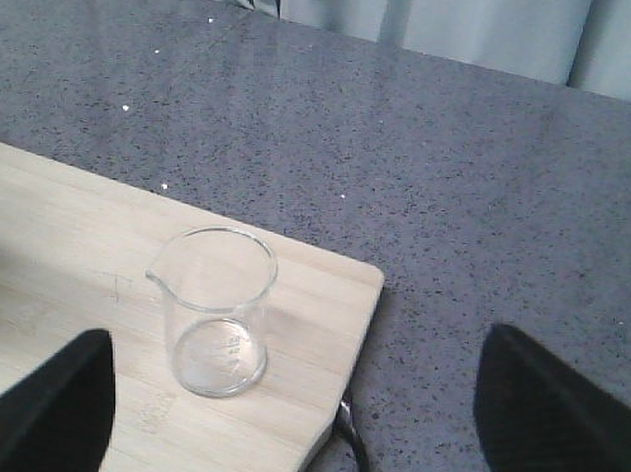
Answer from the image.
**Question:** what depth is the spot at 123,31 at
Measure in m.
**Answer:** 0.569

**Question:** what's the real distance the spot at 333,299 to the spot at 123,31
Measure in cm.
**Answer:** 38.0

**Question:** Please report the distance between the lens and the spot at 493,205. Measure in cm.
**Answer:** 43.6

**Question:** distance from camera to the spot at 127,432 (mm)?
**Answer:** 259

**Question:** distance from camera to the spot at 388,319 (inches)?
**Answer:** 13.6

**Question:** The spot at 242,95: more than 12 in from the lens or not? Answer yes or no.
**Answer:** yes

